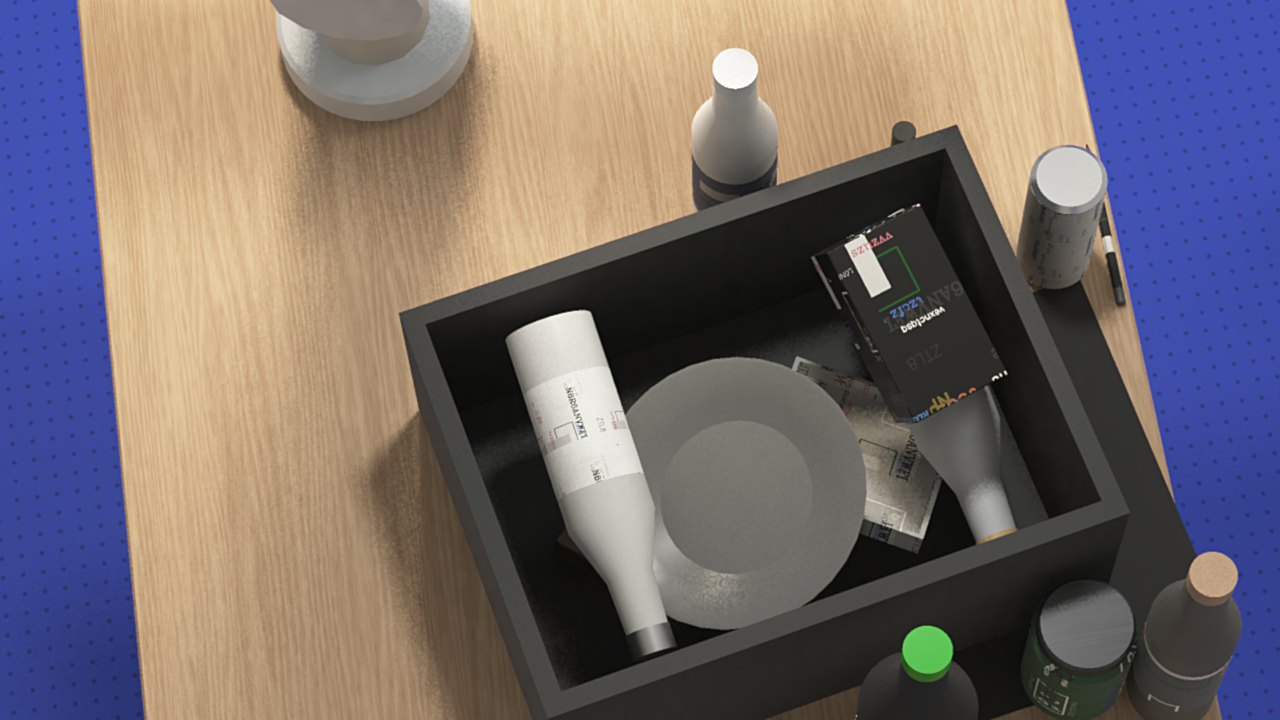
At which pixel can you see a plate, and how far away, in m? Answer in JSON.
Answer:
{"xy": [746, 489], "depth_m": 2.387}

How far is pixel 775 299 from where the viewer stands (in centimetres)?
254.3

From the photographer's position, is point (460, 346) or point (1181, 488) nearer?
point (460, 346)

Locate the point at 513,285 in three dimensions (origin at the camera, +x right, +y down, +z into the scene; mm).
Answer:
(-84, -50, 2378)

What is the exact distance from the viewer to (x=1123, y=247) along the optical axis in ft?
11.394

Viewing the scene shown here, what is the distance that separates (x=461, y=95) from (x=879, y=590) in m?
0.560

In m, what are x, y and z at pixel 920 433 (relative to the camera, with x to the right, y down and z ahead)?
(0.190, 0.050, 2.413)

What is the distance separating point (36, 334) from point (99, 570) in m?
0.255

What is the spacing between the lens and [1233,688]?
329.6cm

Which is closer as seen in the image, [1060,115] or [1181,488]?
[1060,115]

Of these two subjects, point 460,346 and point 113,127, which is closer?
point 460,346

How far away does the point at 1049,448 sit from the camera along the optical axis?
2.408 m

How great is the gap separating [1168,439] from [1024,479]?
929mm

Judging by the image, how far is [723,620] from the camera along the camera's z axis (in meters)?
2.355

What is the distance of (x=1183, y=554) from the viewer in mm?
2474

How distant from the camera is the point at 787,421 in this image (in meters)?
2.386

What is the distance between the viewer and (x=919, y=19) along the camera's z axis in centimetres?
264.4

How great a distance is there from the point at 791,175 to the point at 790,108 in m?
0.055
